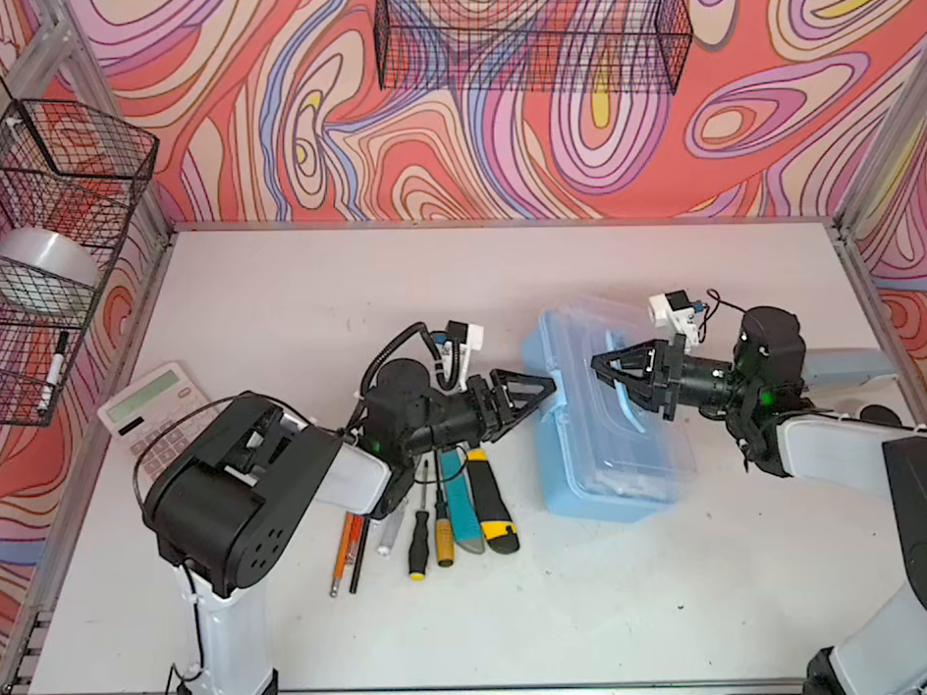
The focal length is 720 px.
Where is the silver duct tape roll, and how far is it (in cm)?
(55, 274), 71.4 cm
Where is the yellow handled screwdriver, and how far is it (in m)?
(445, 534), 0.874 m
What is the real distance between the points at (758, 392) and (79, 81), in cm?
98.6
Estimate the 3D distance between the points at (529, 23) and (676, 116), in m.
0.287
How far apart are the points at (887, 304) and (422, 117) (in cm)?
81.9
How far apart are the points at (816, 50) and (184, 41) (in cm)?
91.0
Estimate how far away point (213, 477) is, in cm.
52.7
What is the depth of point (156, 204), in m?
1.223
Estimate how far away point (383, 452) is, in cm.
78.4
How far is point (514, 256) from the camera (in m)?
1.259
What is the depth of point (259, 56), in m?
1.044
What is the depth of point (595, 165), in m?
1.204
